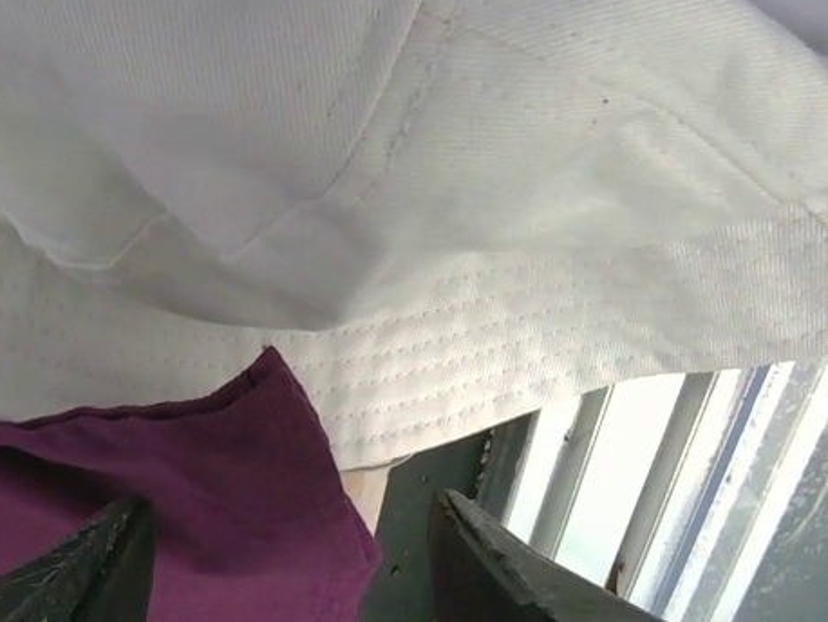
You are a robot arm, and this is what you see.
What distance is the white cloth @ (508,183) from the robot's fingertips? A rough figure will do. 72 mm.
